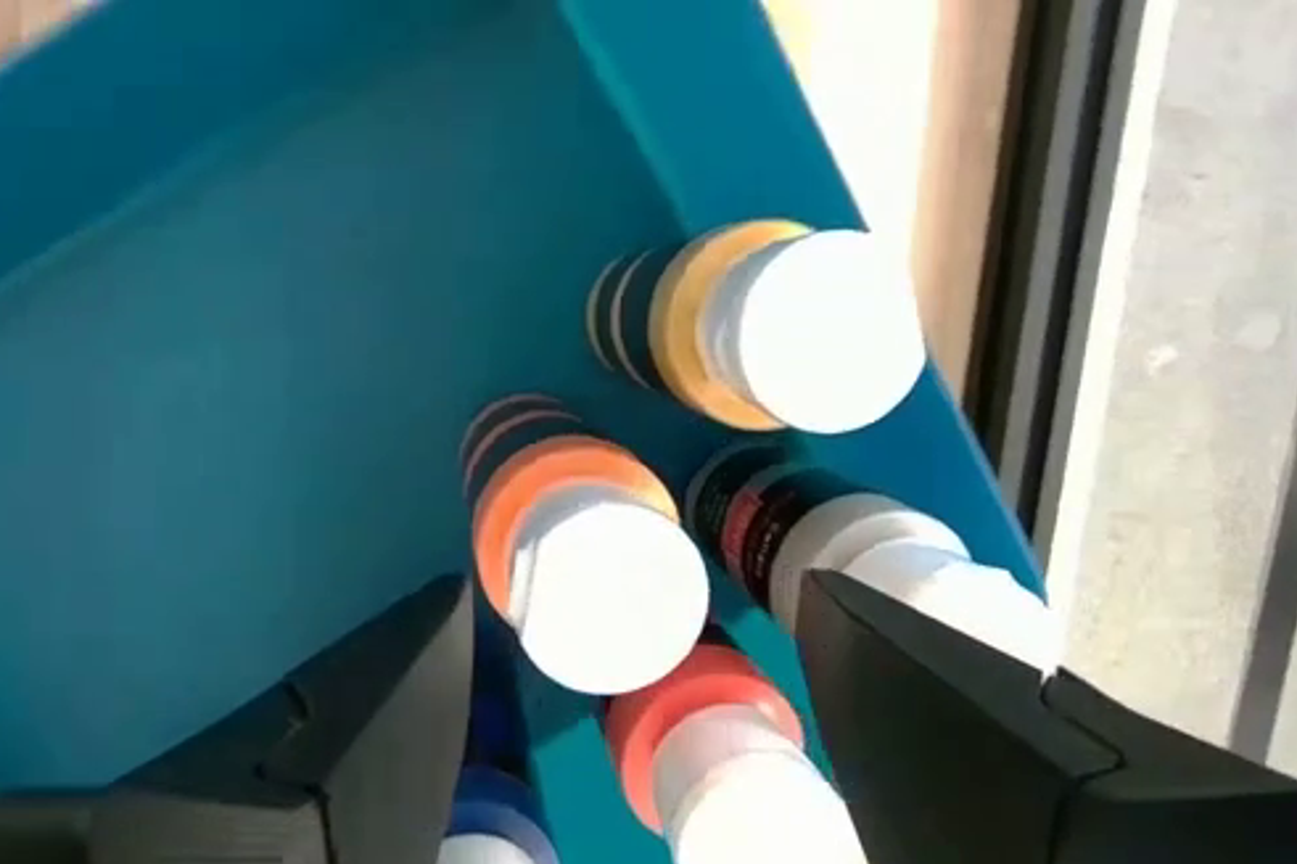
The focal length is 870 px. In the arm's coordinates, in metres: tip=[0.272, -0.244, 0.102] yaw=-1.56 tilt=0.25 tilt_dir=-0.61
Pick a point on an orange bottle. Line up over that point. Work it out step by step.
Orange bottle: at (574, 550)
Spot straight below the gripper: (641, 598)
Gap right in the image ≈ -0.010 m
Gap up in the image ≈ 0.007 m
Image right, in the arm's axes = (cos(yaw), sin(yaw)) = (cos(-1.56), sin(-1.56)) = (0.011, -1.000)
Image up, in the arm's axes = (-sin(yaw), cos(yaw)) = (1.000, 0.011)
Move = gap right × image right + gap up × image up = -0.010 × (0.011, -1.000) + 0.007 × (1.000, 0.011) = (0.007, 0.010) m
Target = tip + move = (0.272, -0.244) + (0.007, 0.010) = (0.279, -0.234) m
Length of the move = √(0.007² + 0.010²) = 0.012 m
Lined up before the move (within 0.02 m)? 0.012 < 0.02, so yes
